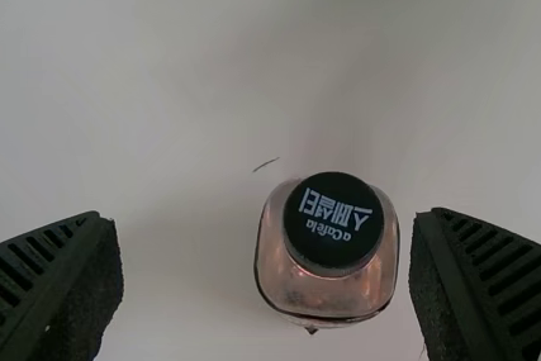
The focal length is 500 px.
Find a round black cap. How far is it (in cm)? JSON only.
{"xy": [333, 212], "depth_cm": 18.6}
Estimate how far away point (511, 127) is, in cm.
37.8
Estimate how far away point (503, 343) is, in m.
0.077
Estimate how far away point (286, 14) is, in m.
0.412
